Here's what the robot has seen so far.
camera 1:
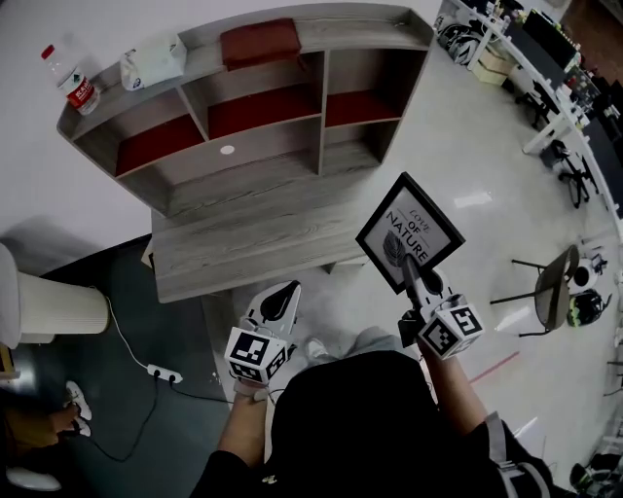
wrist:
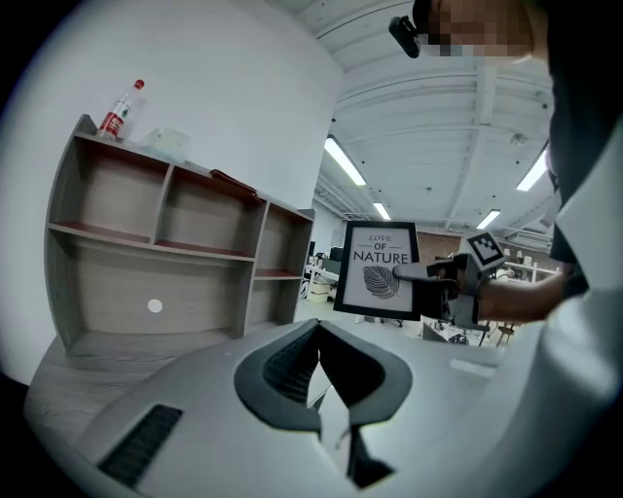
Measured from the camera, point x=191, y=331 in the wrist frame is 43 centimeters away.
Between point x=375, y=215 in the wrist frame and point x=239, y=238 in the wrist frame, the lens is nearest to point x=239, y=238 in the wrist frame.
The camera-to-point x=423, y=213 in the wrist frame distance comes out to 384 centimeters.
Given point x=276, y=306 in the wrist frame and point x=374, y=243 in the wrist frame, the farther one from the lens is point x=276, y=306 in the wrist frame.
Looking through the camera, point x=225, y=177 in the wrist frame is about 35 centimeters away.
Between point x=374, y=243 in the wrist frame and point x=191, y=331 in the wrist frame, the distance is 70 centimeters.
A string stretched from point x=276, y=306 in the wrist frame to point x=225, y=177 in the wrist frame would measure 66 centimeters.
